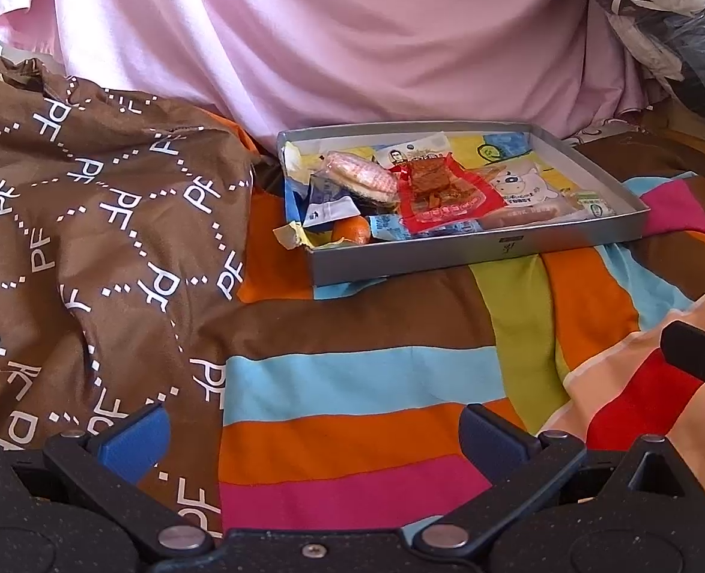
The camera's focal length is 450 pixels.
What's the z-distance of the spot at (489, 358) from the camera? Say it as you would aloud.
thirty-one centimetres
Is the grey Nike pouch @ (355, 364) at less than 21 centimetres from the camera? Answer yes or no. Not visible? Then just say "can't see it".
can't see it
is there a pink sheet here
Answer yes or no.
yes
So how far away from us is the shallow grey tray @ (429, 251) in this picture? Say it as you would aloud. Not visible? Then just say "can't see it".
thirty-five centimetres
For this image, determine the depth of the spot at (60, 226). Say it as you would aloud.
twenty-five centimetres
